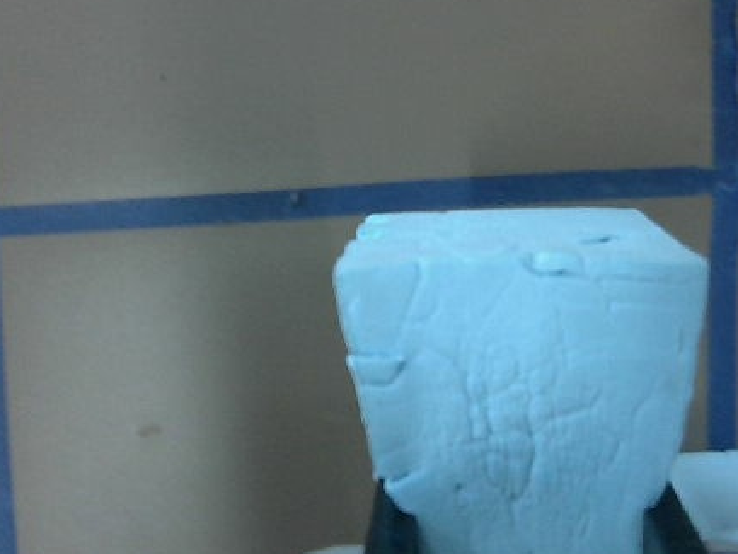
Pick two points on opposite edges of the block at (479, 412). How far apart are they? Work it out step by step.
Physical span ≈ 5.4 cm
Opposite edges: (363, 416), (685, 405)
Apparent span = √((685 − 363)² + (416 − 405)²) = 322 px
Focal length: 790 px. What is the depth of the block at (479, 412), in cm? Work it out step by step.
Distance from the camera = focal length × physical span ÷ apparent span = 790 × 5.4 ÷ 322 = 13.2 cm
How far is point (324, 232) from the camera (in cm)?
25.5
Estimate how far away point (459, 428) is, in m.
0.133
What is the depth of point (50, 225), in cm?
25.3
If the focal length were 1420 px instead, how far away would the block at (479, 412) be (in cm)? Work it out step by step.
Distance from the camera = focal length × physical span ÷ apparent span = 1420 × 5.4 ÷ 322 = 23.8 cm
